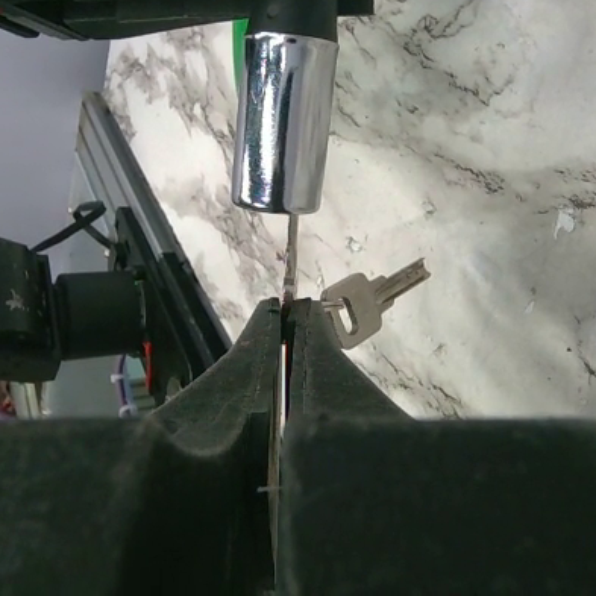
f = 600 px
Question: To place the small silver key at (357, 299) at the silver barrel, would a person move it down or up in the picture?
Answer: up

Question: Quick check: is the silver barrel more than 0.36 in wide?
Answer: yes

